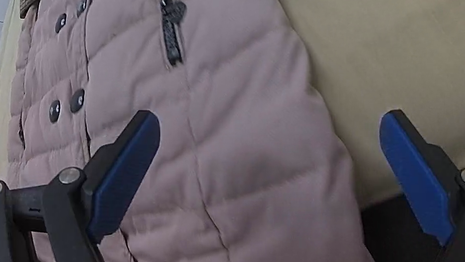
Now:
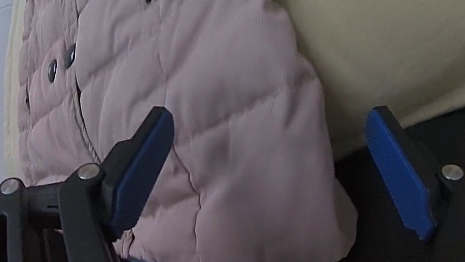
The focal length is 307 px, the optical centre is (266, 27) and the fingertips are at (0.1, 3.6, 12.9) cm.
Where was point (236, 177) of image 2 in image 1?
[273, 238]
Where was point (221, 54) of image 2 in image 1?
[262, 131]
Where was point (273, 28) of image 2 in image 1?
[313, 112]
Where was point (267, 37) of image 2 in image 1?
[308, 120]
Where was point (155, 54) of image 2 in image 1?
[184, 120]
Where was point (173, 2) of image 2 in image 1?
[205, 71]
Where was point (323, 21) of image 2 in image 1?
[356, 106]
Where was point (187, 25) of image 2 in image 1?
[222, 97]
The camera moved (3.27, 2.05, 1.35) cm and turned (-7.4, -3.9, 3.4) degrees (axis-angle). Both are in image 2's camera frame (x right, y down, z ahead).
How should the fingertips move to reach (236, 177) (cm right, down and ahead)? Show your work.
Same point in image 1: (273, 238)
Lens distortion: too large to triangulate
Depth ≈ 12.8 cm
Right of the camera ≈ -1.3 cm
Down from the camera ≈ 6.9 cm
From the fingertips = (right, down, depth) − fingertips = (-1.3, 6.9, 12.8) − (0.1, 3.6, 12.9) = (-1.4, 3.3, -0.1) cm
Between the fingers? no
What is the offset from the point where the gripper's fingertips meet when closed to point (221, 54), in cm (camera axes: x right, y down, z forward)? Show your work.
Same point in image 1: (262, 131)
Lens distortion: small
Corrected for the turn = (262, 131) rotated by (7.4, 3.9, -3.4) degrees = (288, 88)
Disparity in x = 288 − 221 = 67 px
Pixels from centre = 288 − 266 = 22 px
Depth = (focal length × move right − pixels from centre × move ahead) ÷ disparity = (307 × 3.27 − 22 × 1.35) ÷ 67 = (1003.89 − 29.7) ÷ 67 = 974.19 ÷ 67 = 14.5 cm
Right of the camera = (x − centre x) × depth ÷ focal length = (221 − 266) × 14.5 ÷ 307 = -2.1 cm
Down from the camera = (y − centre y) × depth ÷ focal length = (54 − 27) × 14.5 ÷ 307 = 1.3 cm
From the fingertips = (right, down, depth) − fingertips = (-2.1, 1.3, 14.5) − (0.1, 3.6, 12.9) = (-2.2, -2.3, 1.6) cm
Between the fingers? no
